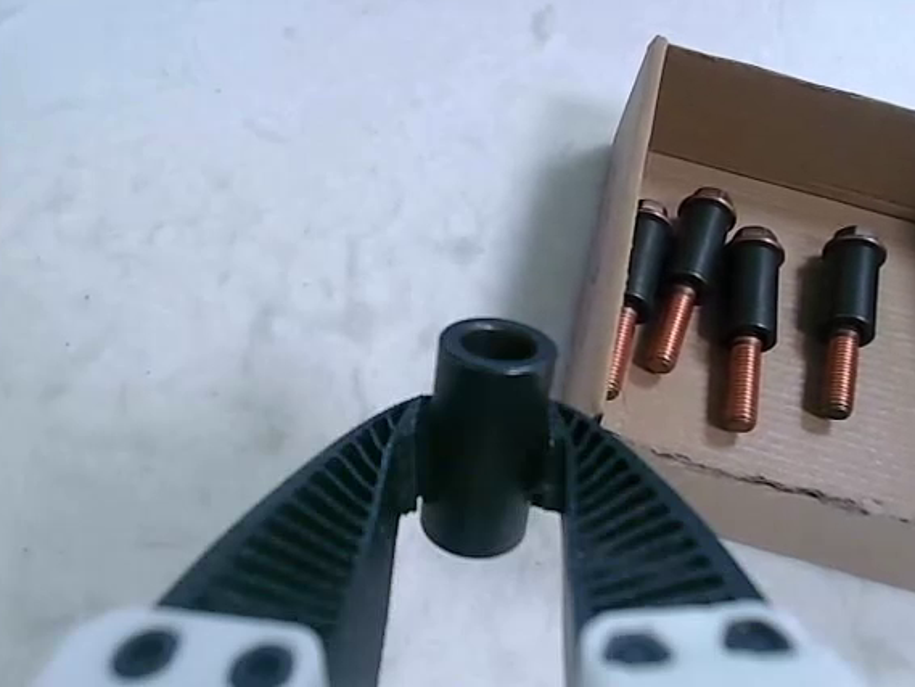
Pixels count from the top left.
Measured across, the black sleeve @ (491, 422) comes to 2.0 centimetres.
The true length of the black sleeve @ (491, 422), not its pixel size, is 4.2 centimetres.
The distance of the black sleeve @ (491, 422) from the cardboard box @ (812, 523) is about 10.8 centimetres.
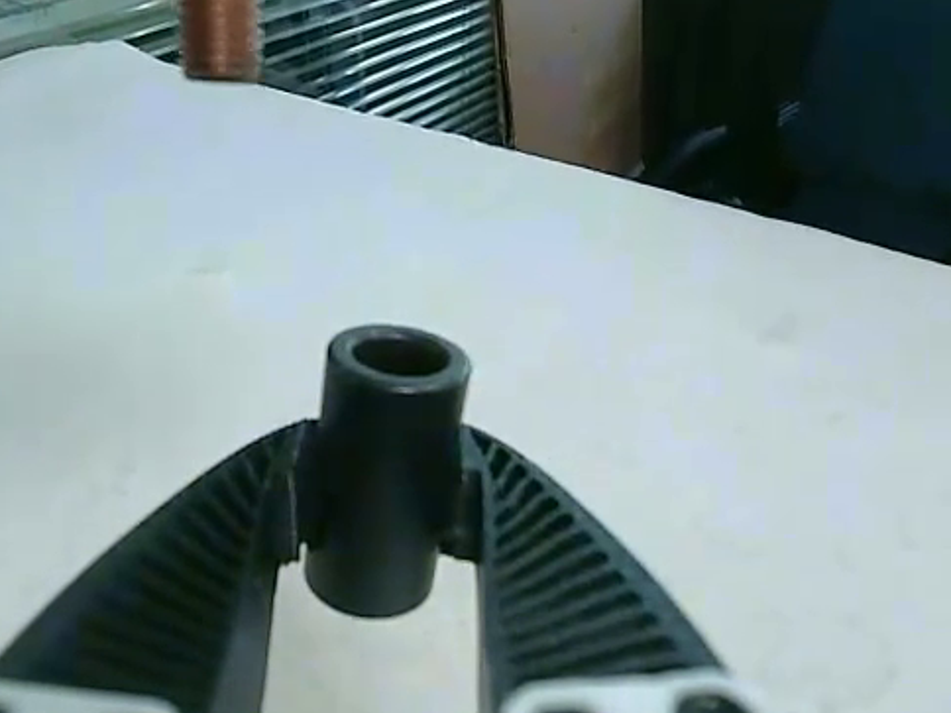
Measured across, the sleeve @ (388, 462) comes to 2.3 centimetres.
The true length of the sleeve @ (388, 462), not its pixel size, is 4.3 centimetres.
